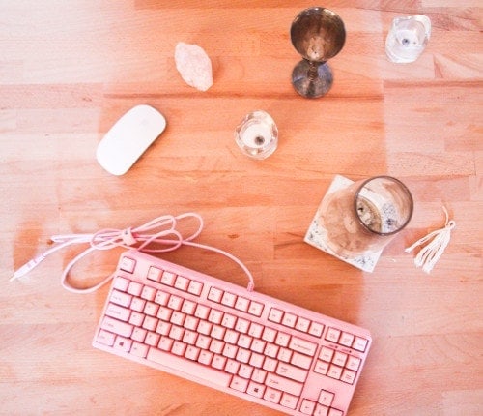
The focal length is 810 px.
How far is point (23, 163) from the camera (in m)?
1.113
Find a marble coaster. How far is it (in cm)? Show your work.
Location: (321, 233)
Endpoints: (322, 199), (364, 271)
Span in pixels = √((364 - 322)² + (271 - 199)²) = 83 px
Physical span ≈ 11.3 cm
Depth = focal length · physical span / span in pixels = 810 · 11.3 / 83 = 110.3 cm
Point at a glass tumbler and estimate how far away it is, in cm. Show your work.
Location: (365, 215)
Endpoints: (326, 237), (409, 191)
Span in pixels = √((409 - 326)² + (237 - 191)²) = 95 px
Physical span ≈ 12.4 cm
Depth = focal length · physical span / span in pixels = 810 · 12.4 / 95 = 105.7 cm
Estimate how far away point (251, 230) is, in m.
1.108
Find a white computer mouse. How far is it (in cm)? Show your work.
Location: (129, 138)
Endpoints: (102, 166), (156, 110)
Span in pixels = √((156 - 102)² + (166 - 110)²) = 78 px
Physical span ≈ 10.6 cm
Depth = focal length · physical span / span in pixels = 810 · 10.6 / 78 = 110.1 cm
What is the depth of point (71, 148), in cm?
111.6
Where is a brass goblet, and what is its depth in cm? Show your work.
Location: (316, 49)
Endpoints: (309, 97), (321, 8)
Span in pixels = √((321 - 309)² + (97 - 8)²) = 90 px
Physical span ≈ 11.9 cm
Depth = focal length · physical span / span in pixels = 810 · 11.9 / 90 = 107.1 cm
